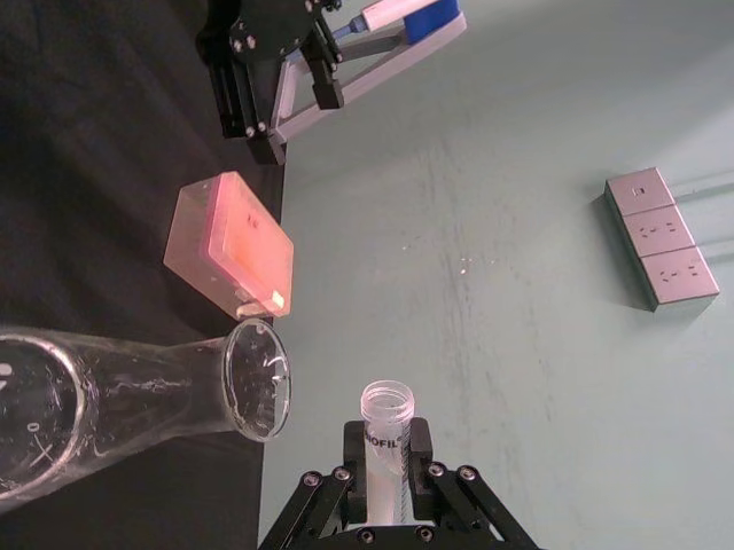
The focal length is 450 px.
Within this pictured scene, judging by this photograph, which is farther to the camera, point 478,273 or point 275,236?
point 478,273

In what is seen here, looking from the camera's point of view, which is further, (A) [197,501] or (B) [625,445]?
(B) [625,445]

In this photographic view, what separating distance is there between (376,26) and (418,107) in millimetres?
615

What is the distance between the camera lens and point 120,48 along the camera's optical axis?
349 millimetres

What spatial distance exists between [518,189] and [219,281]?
2.302 feet

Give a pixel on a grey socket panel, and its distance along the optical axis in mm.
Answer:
(653, 237), 744 mm

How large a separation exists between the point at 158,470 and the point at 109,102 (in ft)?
0.871

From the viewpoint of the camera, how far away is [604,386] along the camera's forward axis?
0.685 m

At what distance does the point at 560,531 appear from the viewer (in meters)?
0.616

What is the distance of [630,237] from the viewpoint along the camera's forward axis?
2.487 ft

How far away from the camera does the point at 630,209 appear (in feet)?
2.558

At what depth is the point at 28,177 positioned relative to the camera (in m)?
0.258

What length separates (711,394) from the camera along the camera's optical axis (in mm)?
638

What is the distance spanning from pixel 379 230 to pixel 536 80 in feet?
1.650

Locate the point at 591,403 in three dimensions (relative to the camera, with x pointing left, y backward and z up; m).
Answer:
(-0.341, -0.680, -0.194)

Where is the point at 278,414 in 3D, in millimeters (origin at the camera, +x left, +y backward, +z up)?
(34, -177, -54)

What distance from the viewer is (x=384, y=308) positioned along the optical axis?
2.834ft
